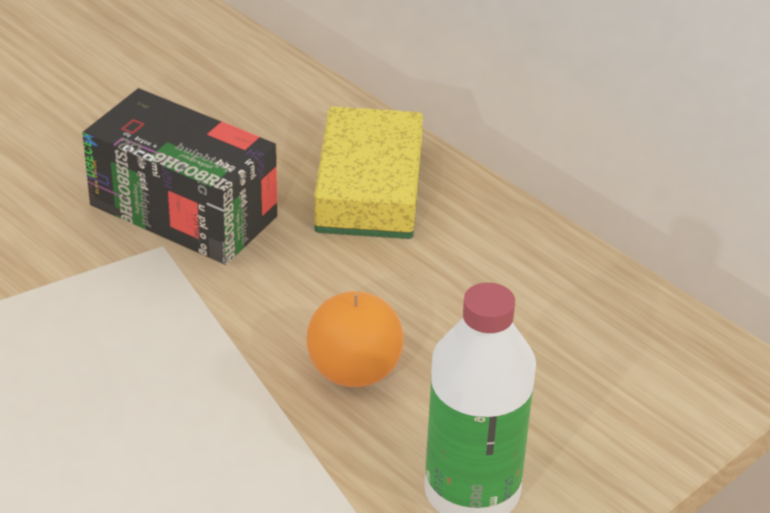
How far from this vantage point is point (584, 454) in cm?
114.6

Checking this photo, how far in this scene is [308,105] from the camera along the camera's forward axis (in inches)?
56.28

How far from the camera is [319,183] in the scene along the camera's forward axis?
4.248ft

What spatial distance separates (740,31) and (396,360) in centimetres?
35.3

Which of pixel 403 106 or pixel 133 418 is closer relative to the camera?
pixel 133 418

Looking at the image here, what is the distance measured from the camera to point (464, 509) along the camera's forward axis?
1091 millimetres

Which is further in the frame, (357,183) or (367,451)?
(357,183)

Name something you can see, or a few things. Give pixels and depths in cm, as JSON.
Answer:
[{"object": "sponge", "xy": [369, 173], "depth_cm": 130.5}]

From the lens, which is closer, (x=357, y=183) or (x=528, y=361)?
(x=528, y=361)

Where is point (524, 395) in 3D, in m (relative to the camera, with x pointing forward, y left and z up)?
(1.040, -0.083, -0.083)

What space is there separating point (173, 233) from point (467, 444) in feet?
1.109

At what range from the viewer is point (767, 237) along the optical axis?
1.337 metres

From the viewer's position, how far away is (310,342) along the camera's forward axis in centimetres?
116.5

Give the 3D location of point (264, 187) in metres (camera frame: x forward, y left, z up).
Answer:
(1.284, 0.088, 0.050)

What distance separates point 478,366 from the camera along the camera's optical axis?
1.021m

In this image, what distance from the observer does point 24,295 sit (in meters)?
1.246

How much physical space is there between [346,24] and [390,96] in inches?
3.04

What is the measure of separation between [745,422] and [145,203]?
18.01 inches
